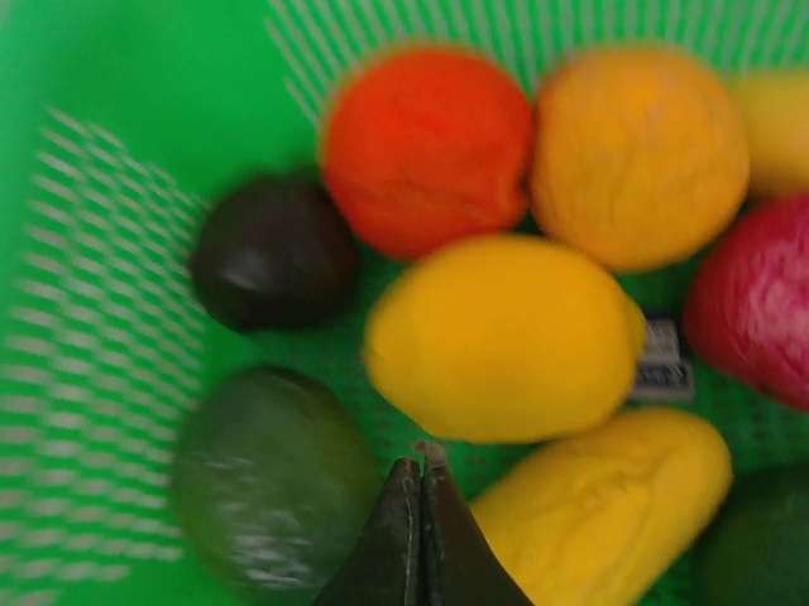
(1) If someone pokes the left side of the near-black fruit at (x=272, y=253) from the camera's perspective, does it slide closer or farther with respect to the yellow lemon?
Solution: closer
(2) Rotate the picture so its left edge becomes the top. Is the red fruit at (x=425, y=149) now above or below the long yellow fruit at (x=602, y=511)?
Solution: above
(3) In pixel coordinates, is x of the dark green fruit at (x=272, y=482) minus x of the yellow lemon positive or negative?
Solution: negative
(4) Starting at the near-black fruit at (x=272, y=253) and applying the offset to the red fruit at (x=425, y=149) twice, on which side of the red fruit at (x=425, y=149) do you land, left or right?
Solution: right
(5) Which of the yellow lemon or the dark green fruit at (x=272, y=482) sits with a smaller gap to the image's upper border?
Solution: the yellow lemon
